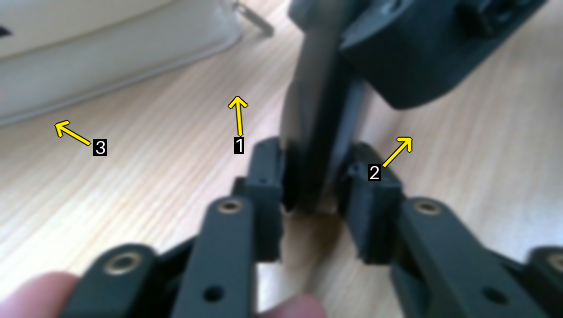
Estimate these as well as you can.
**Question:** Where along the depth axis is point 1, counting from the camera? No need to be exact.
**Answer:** 0.16m from the camera.

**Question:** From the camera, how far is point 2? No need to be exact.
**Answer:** Estimated at 0.13m.

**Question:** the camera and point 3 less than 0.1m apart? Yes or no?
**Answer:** no

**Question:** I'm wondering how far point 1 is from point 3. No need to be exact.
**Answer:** Around 0.11m.

